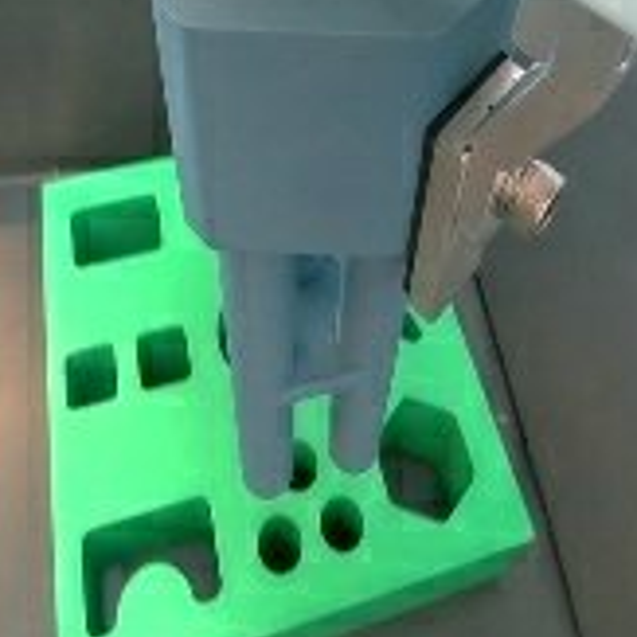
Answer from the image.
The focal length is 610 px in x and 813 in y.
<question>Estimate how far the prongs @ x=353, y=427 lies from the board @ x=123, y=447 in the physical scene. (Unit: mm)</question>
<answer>The distance from the board @ x=123, y=447 to the prongs @ x=353, y=427 is 149 mm.</answer>
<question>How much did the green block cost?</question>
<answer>Can't tell from the photo.</answer>
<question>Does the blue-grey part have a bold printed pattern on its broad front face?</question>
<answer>No, its front face looks plain, with no bold pattern on it.</answer>
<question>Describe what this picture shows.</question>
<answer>A blue-grey gripper part with two rounded prongs is held over a bright green block with variously shaped openings, with a metal bracket and bolt at the right.</answer>
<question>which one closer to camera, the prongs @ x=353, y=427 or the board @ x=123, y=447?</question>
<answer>Out of the prongs @ x=353, y=427 and the board @ x=123, y=447, closest to the camera is the prongs.</answer>
